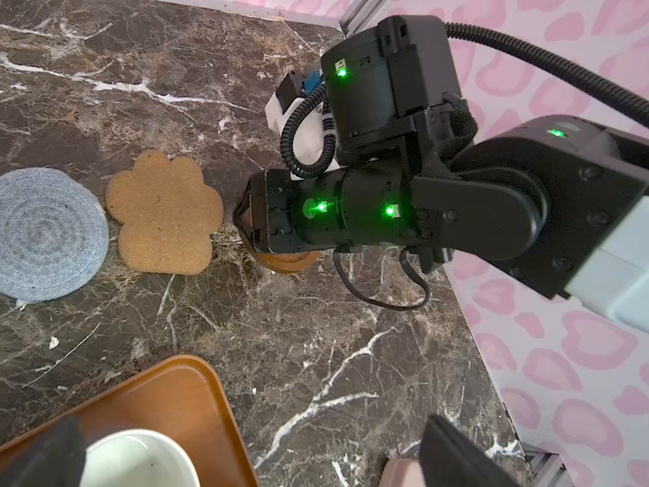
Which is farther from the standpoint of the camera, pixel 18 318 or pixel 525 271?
pixel 18 318

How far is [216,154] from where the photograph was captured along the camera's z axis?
15.29 inches

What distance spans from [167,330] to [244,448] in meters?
0.116

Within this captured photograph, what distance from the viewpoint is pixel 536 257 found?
0.177 metres

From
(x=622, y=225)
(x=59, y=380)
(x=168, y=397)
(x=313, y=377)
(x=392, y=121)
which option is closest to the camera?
(x=622, y=225)

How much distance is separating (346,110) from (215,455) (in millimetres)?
277

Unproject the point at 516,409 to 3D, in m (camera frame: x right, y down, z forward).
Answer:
(0.289, 0.242, 0.640)

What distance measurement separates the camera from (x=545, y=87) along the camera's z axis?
20.79 inches

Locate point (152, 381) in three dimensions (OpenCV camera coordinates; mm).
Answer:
(-145, 109, 278)

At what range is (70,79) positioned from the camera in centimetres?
30.5

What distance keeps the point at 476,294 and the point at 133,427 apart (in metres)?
0.550

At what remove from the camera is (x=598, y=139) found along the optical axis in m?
0.185

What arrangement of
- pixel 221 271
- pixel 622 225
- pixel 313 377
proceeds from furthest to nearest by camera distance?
pixel 313 377, pixel 221 271, pixel 622 225

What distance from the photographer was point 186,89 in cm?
38.8

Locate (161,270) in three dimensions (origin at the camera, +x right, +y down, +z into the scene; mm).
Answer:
(-152, 24, 306)

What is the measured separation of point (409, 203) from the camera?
215 millimetres

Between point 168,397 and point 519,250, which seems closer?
point 519,250

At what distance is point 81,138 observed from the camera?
29.7 cm

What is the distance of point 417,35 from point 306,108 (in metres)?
0.091

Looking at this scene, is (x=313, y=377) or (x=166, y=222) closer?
(x=166, y=222)

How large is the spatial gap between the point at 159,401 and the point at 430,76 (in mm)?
292

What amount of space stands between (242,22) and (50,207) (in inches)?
14.30

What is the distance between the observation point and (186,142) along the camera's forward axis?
1.209ft
